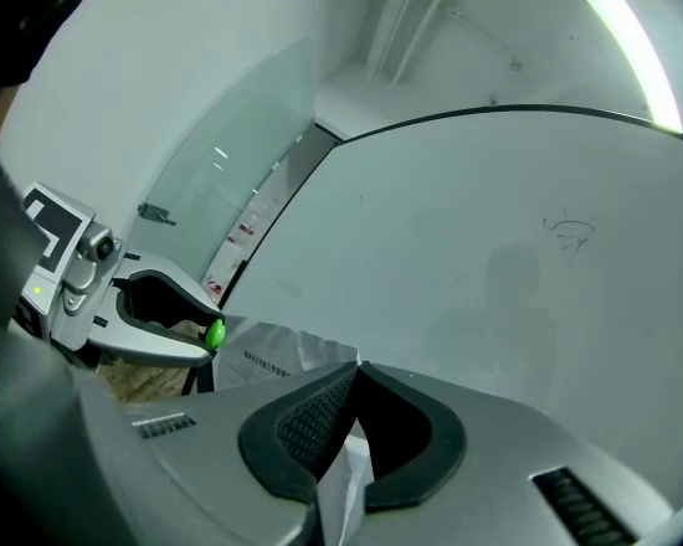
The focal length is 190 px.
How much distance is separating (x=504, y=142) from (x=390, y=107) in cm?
207.3

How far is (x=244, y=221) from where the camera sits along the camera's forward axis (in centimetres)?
188.9

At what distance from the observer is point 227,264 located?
6.458 feet

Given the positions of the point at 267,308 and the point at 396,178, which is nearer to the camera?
the point at 396,178

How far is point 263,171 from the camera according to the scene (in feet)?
4.59

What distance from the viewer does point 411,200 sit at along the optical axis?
0.799ft

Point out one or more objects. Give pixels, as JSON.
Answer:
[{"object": "sheet", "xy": [278, 354]}]

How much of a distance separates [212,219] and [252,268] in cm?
98.9

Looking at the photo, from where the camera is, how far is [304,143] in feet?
5.18

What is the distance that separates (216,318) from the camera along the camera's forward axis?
0.513 feet

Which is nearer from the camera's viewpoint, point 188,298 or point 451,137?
point 188,298

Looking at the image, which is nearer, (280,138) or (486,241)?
(486,241)

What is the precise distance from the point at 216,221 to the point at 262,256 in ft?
3.44

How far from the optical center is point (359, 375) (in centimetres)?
10.1

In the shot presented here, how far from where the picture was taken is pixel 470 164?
0.646 ft

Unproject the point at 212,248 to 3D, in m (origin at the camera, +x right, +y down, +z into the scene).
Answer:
(-1.073, -0.193, 1.419)

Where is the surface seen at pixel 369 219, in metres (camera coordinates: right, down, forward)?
(0.044, -0.086, 0.290)

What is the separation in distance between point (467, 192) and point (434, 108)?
2.43m
